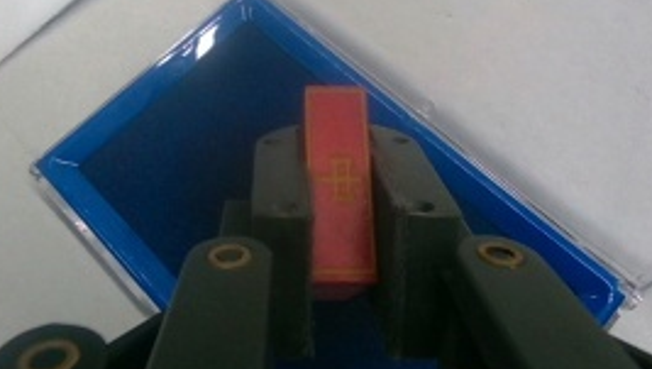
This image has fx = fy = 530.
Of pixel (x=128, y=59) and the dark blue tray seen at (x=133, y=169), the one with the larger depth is pixel (x=128, y=59).
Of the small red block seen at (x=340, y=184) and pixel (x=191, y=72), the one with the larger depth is pixel (x=191, y=72).
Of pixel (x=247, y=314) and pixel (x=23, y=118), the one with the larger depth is pixel (x=23, y=118).
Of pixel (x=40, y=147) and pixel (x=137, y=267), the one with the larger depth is pixel (x=40, y=147).
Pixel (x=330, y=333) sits 130 millimeters from the camera.
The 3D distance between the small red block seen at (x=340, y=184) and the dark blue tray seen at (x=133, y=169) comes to 74 millimeters.
